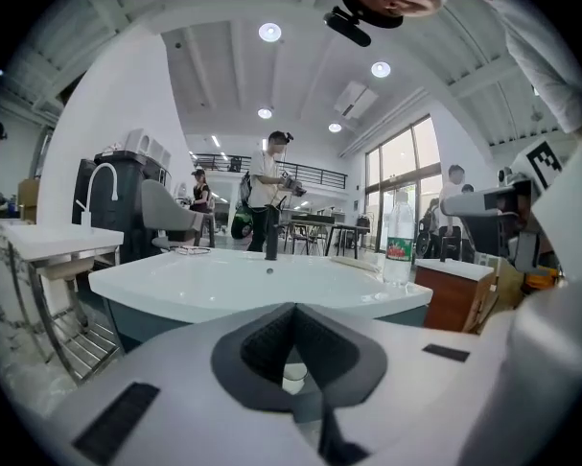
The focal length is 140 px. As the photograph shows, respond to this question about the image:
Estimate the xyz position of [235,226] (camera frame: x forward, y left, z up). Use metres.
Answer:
(1.608, 0.640, 0.073)

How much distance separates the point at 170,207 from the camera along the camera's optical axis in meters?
0.64

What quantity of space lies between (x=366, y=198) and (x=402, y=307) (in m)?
6.18

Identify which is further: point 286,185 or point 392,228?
point 286,185

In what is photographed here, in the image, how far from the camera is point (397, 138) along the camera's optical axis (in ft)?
12.97

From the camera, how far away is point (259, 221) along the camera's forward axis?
142.0 centimetres

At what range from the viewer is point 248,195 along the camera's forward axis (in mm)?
1448

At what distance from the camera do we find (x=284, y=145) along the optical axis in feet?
4.91

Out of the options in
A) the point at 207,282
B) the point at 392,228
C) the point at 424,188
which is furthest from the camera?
the point at 424,188

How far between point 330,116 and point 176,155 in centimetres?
547.5

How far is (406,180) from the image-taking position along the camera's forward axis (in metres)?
3.71

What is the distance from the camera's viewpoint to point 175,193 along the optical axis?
273.0 centimetres

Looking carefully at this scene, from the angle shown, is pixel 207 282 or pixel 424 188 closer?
pixel 207 282

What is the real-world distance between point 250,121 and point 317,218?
6.38 m

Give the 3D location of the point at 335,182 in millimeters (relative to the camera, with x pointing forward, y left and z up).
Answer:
(6256, -2004, 2307)

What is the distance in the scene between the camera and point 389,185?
14.268 feet

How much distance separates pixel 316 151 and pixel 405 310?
7.12 m

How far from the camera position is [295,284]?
27.2 cm

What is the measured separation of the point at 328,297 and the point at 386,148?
6.49 m

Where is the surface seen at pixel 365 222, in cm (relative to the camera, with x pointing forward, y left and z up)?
(492.6, -273.0, 37.6)

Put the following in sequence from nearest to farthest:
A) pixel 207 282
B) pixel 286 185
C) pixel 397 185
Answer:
pixel 207 282, pixel 286 185, pixel 397 185

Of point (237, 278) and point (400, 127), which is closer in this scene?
point (237, 278)

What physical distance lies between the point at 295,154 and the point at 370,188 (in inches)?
139.30
